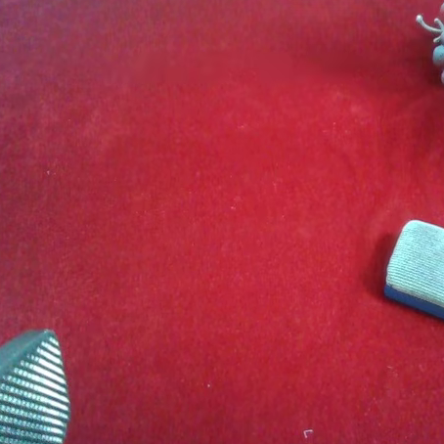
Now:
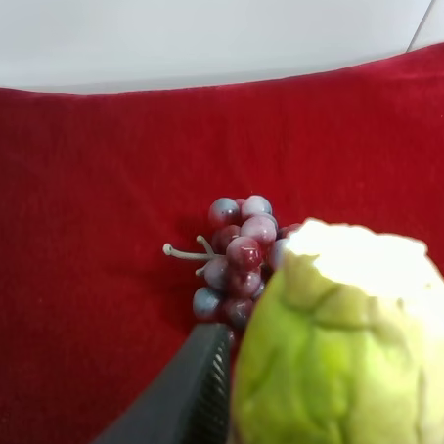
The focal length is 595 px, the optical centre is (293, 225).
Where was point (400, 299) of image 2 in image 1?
out of view
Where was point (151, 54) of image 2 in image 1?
out of view
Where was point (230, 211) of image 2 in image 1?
out of view
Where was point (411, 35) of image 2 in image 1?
out of view
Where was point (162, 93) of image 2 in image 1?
out of view
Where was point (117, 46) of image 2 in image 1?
out of view
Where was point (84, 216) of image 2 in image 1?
[358, 22]
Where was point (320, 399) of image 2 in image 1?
out of view
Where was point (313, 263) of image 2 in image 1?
out of view
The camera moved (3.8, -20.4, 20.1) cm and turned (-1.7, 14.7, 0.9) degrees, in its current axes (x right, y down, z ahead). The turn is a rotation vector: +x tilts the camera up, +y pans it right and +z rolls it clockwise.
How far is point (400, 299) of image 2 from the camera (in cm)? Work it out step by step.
Same point in image 1: out of view, so can't triangulate
Depth by eye ≈ 7.8 cm
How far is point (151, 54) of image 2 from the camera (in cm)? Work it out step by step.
Same point in image 1: out of view, so can't triangulate
Depth by eye ≈ 44.3 cm
